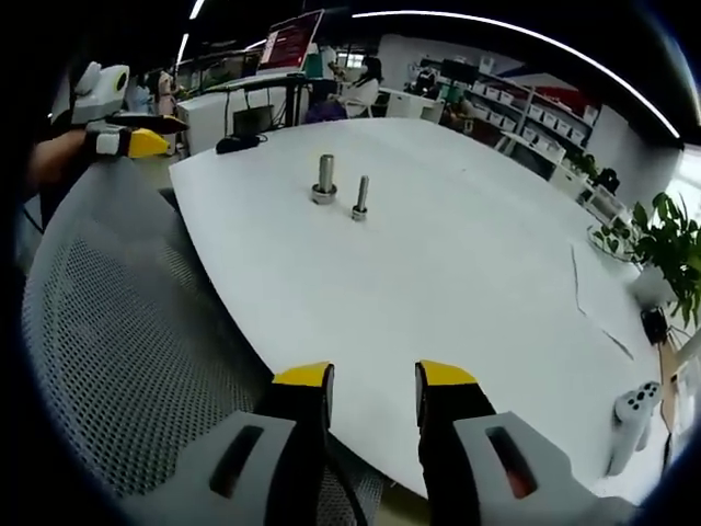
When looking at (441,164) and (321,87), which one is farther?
(321,87)

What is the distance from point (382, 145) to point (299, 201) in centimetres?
35.6

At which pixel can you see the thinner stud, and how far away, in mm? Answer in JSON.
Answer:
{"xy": [360, 198], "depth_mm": 281}

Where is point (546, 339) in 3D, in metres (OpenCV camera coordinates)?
(0.217, 0.094, 0.204)

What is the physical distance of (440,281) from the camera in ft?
0.809

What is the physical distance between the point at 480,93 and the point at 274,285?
5642 millimetres

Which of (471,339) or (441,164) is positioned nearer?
(471,339)

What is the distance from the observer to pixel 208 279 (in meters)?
0.205

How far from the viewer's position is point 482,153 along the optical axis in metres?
0.746

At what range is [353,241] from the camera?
27.1 centimetres

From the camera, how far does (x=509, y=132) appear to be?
11.680ft

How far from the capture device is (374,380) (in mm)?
162

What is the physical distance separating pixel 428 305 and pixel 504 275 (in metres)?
0.134

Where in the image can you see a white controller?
(630, 422)

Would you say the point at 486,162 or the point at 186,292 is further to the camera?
the point at 486,162

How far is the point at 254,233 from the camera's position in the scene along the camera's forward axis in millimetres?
257

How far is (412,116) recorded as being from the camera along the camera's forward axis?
295.5 centimetres

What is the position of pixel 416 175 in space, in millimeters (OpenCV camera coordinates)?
(104, -173, 443)

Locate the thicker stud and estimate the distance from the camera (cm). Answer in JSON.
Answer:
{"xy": [324, 178], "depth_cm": 30.1}

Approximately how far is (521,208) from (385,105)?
3.443 meters
